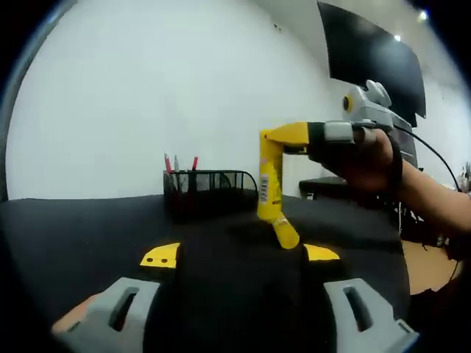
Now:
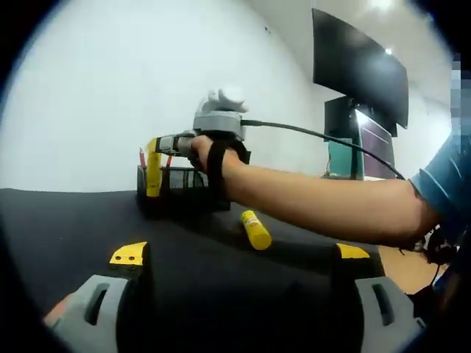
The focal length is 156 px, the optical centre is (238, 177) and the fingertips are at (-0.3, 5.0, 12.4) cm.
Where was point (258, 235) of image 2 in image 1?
[286, 234]
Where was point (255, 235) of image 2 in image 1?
[283, 234]
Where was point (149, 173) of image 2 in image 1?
[176, 177]
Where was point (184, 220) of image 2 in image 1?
[211, 222]
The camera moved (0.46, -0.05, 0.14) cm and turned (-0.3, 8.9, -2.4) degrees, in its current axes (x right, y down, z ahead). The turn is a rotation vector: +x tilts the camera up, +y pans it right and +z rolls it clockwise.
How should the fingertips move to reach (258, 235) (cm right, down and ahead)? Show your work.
In image 1: (286, 234)
Lens distortion: small
Corrected for the turn = (286, 234) rotated by (0.3, -8.9, 2.4) degrees = (258, 233)
Disparity in y = 233 - 235 = -2 px, too small to triangulate
Estimated depth ≈ 20.4 cm
Right of the camera ≈ 2.8 cm
Down from the camera ≈ 8.0 cm
Offset = (right, down, depth) - fingertips = (2.8, 8.0, 20.4) - (-0.3, 5.0, 12.4) = (3.1, 3.0, 8.0) cm
If I closed now, would that point be between the fingertips? no
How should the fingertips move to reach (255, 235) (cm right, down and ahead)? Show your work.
In image 1: (283, 234)
Lens distortion: small
Corrected for the turn = (283, 234) rotated by (0.3, -8.9, 2.4) degrees = (255, 233)
Disparity in y = 233 - 235 = -2 px, too small to triangulate
Estimated depth ≈ 20.5 cm
Right of the camera ≈ 2.3 cm
Down from the camera ≈ 8.1 cm
Offset = (right, down, depth) - fingertips = (2.3, 8.1, 20.5) - (-0.3, 5.0, 12.4) = (2.6, 3.1, 8.1) cm
If I closed now, would that point be between the fingertips? no
